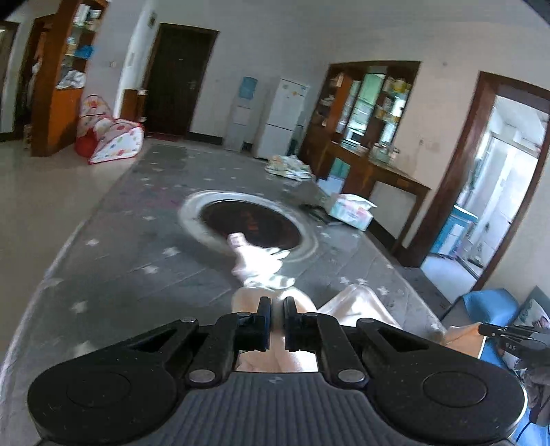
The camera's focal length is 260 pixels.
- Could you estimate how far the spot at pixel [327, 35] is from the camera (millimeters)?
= 3412
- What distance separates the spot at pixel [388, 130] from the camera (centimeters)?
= 284.8
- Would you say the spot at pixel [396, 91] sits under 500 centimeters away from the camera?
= Yes.
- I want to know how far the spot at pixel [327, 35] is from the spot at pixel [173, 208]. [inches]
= 187.6
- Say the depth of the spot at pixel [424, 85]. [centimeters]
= 197.1
